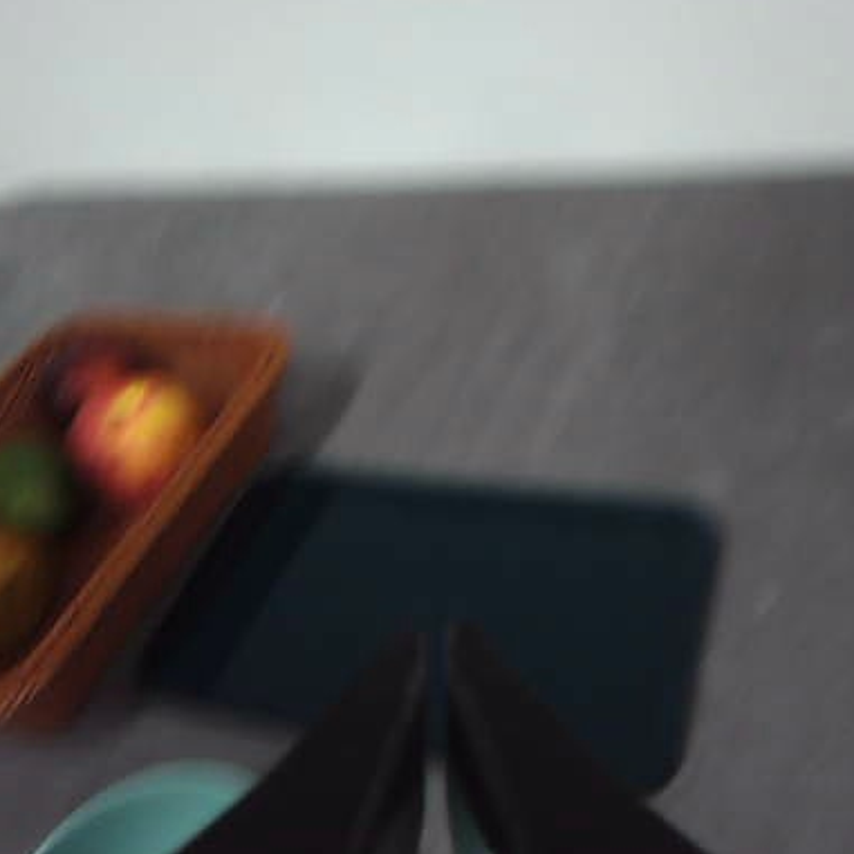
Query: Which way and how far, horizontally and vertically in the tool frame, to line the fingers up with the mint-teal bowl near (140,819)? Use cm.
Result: Left 11.4 cm / down 22.1 cm
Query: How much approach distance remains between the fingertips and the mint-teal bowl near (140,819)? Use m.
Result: 0.211 m
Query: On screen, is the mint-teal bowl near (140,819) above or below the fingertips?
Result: Below
